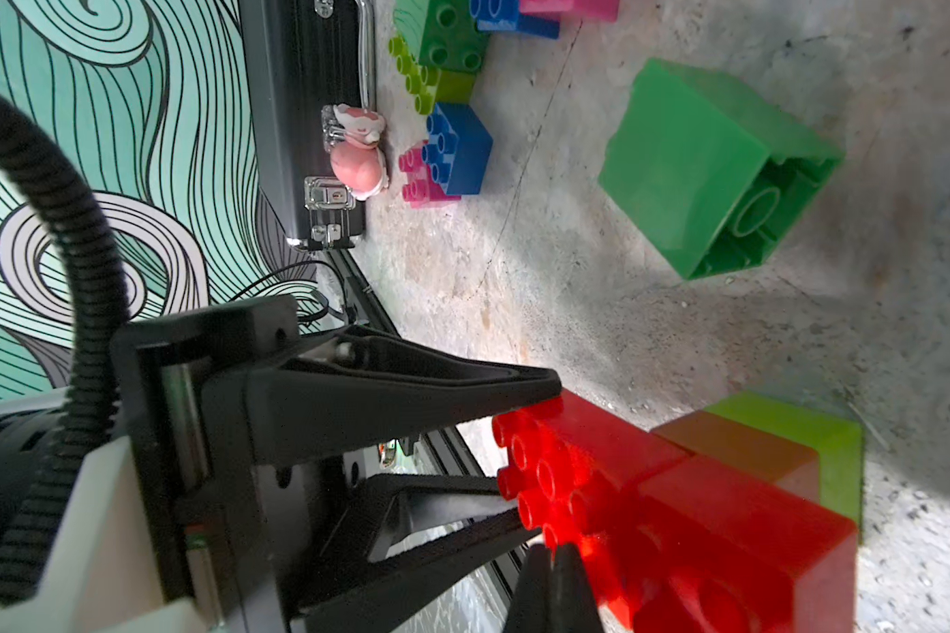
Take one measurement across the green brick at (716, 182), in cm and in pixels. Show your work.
Physical size ≈ 4.6 cm
Edges: (624, 117), (786, 231)
Size in pixels = √((786 - 624)² + (231 - 117)²) = 198 px
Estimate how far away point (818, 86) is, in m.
0.11
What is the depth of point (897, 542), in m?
0.11
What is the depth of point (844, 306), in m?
0.11
